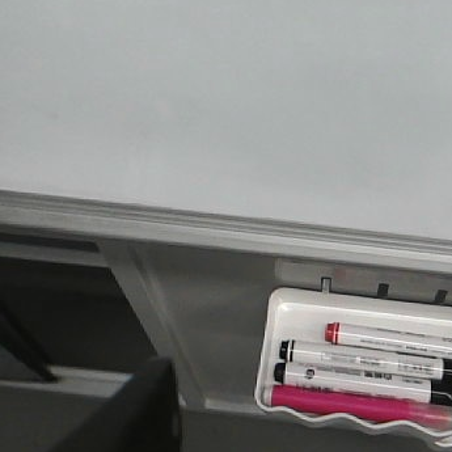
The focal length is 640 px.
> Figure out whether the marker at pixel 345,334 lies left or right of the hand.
right
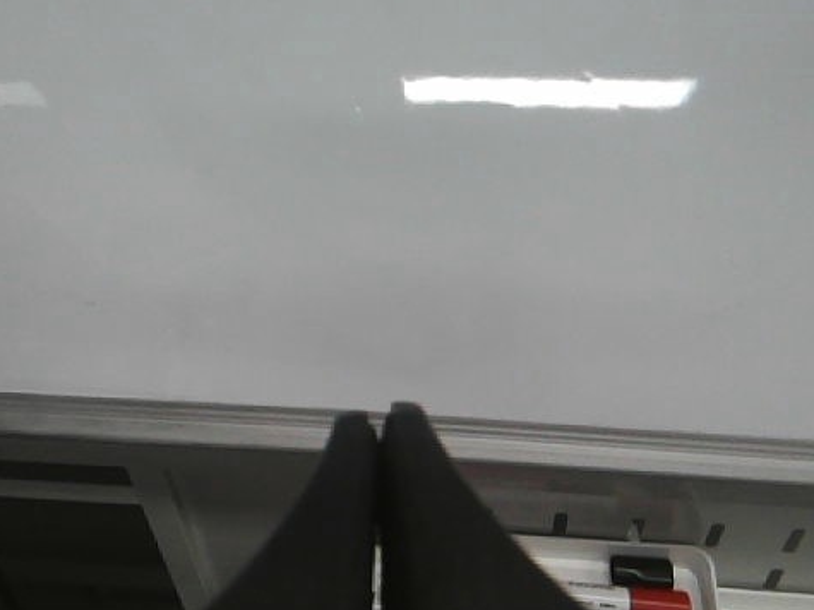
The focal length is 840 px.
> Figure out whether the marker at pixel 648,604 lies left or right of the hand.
right
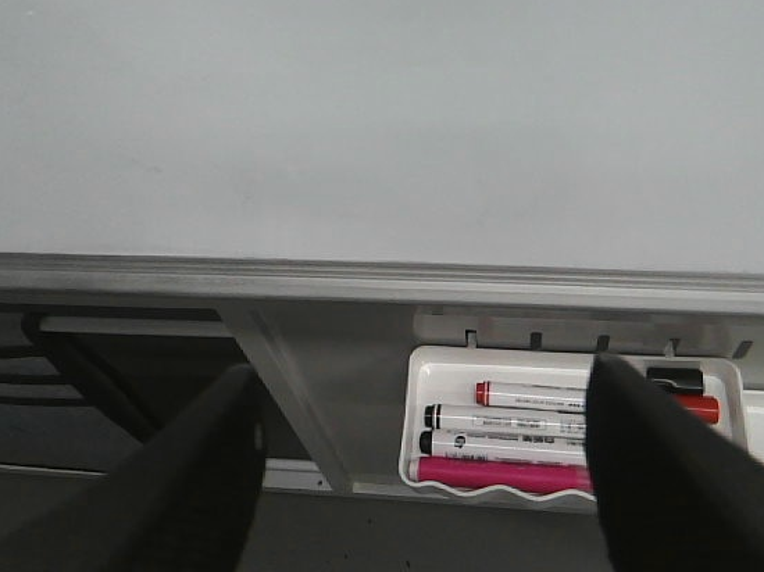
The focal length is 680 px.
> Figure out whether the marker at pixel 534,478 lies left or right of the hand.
right
